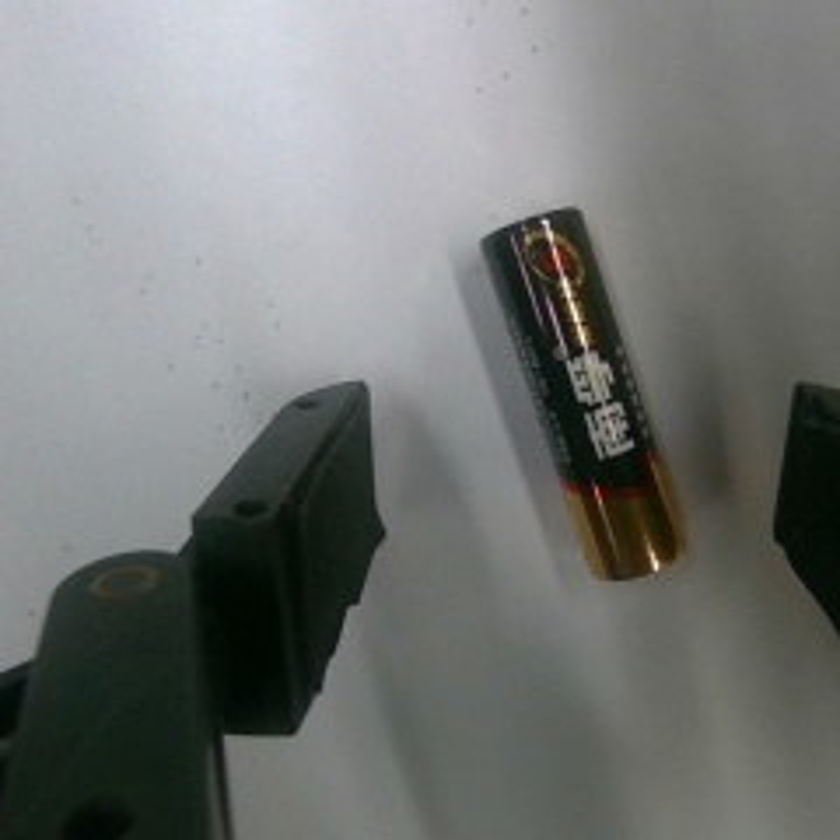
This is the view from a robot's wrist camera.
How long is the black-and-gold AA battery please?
about 4.8 cm
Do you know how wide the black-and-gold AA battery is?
about 1.3 cm
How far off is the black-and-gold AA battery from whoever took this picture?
about 9.4 cm
